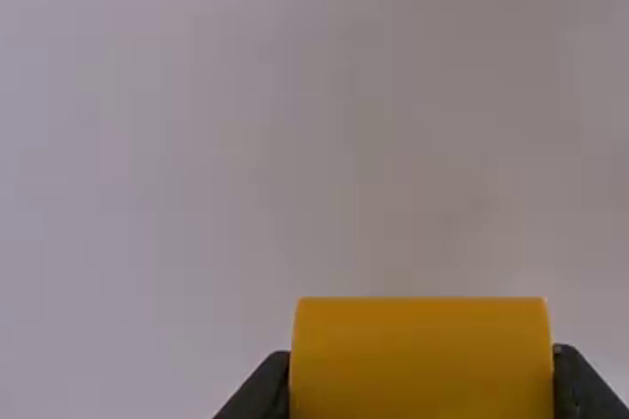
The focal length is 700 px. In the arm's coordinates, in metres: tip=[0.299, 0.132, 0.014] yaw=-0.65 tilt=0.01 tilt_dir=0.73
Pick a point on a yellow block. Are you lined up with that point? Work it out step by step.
Yellow block: pixel (421, 412)
Where the gripper would land: (419, 389)
Offset right in the image ≈ 0.001 m
Offset up in the image ≈ 0.007 m (as if seen from straight overhead; perspective puts the point's pixel below the landing spot)
Image right, in the arm's axes = (cos(yaw), sin(yaw)) = (cos(-0.65), sin(-0.65)) = (0.796, -0.605)
Image up, in the arm's axes = (-sin(yaw), cos(yaw)) = (0.605, 0.796)
Move = offset right · image right + offset up · image up = 0.001 · (0.796, -0.605) + 0.007 · (0.605, 0.796) = (0.005, 0.005) m
New position = tip + move = (0.299, 0.132) + (0.005, 0.005) = (0.304, 0.137) m
Length of the move = √(0.005² + 0.005²) = 0.007 m
Lined up (within 0.02 m)? 0.007 < 0.02, so yes
